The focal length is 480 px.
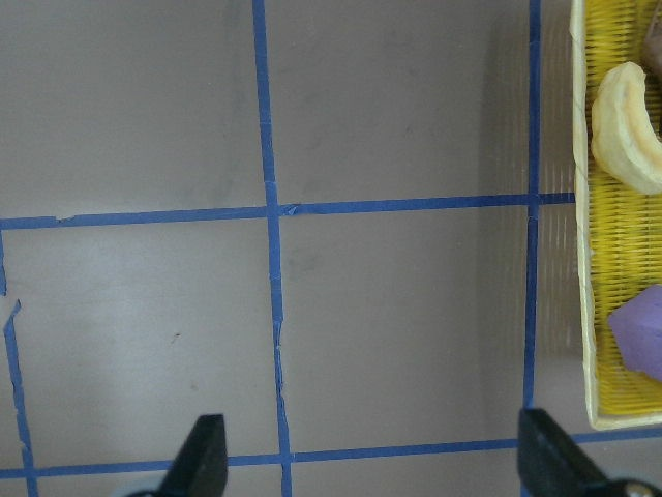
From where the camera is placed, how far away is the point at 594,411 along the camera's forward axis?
1.288 ft

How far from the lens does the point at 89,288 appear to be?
43.4 cm

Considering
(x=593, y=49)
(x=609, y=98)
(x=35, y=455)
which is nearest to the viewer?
(x=609, y=98)

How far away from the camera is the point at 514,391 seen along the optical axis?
467 mm

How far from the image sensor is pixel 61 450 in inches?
17.98

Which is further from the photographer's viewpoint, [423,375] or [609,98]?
[423,375]

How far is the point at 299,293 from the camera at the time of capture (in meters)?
0.443

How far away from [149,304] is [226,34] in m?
0.247

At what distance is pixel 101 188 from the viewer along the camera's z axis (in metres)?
0.421

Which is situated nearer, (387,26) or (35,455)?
(387,26)

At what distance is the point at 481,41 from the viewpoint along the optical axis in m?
0.415

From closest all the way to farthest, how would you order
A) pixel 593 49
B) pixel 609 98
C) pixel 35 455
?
pixel 609 98, pixel 593 49, pixel 35 455

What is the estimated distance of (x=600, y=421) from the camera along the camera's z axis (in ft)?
1.291

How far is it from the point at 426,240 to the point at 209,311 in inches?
8.26

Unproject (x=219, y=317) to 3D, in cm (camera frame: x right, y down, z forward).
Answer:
(-10.4, 6.2, 44.3)

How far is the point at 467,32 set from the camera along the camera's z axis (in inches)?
16.29

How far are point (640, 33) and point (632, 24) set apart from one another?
1.1cm

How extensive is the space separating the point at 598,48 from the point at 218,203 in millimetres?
358

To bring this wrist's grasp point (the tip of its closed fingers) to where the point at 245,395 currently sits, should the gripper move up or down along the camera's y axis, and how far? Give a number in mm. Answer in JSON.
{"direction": "down", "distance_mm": 80}

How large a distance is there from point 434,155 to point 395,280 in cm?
11.8

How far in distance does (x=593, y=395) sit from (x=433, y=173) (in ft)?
0.743

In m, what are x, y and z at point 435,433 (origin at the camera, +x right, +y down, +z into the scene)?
(0.101, 0.179, 0.470)

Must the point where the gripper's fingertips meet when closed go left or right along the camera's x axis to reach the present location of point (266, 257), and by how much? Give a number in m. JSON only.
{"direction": "left", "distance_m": 0.072}

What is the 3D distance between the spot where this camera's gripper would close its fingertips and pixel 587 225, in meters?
0.292

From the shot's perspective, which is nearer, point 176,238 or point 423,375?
point 176,238

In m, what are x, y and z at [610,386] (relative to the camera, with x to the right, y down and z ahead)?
(0.248, 0.121, 0.426)

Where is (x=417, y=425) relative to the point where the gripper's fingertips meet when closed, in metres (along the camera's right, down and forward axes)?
(0.071, 0.113, 0.308)
